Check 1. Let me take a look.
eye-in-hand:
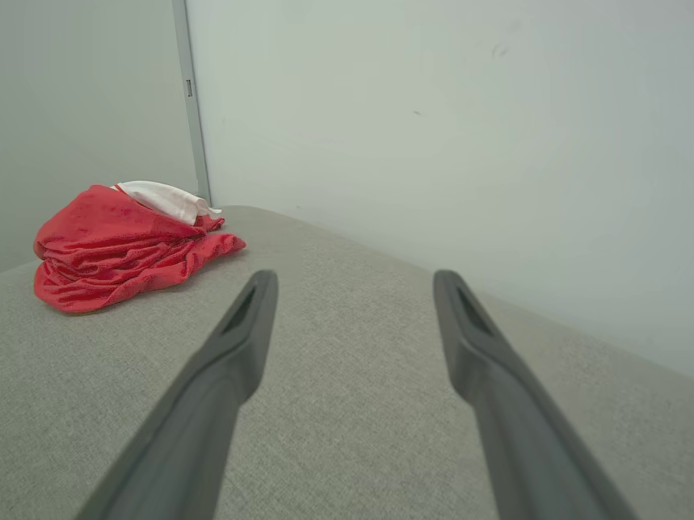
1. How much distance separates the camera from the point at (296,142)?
about 78.9 centimetres
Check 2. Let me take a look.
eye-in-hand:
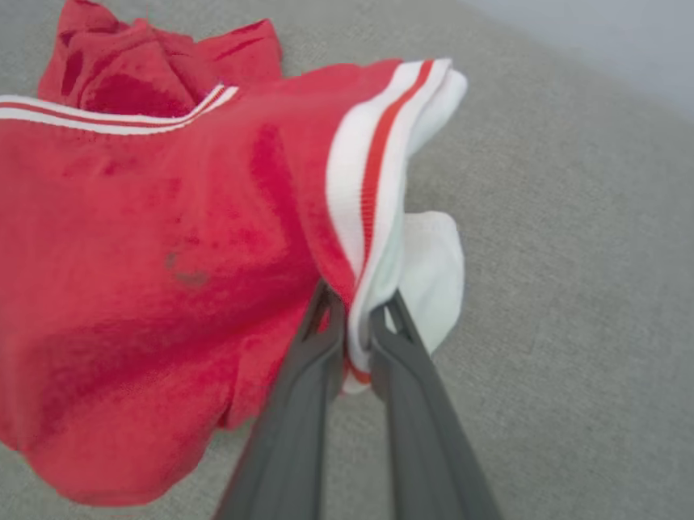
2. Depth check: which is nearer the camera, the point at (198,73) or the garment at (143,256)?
the garment at (143,256)
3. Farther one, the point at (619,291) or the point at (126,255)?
the point at (619,291)
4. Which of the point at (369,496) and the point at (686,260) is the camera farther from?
the point at (686,260)
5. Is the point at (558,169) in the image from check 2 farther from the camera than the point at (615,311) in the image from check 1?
nope
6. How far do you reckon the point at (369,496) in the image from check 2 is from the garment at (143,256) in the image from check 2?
about 15.4 centimetres
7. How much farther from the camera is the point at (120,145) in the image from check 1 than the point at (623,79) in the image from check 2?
41.3 centimetres
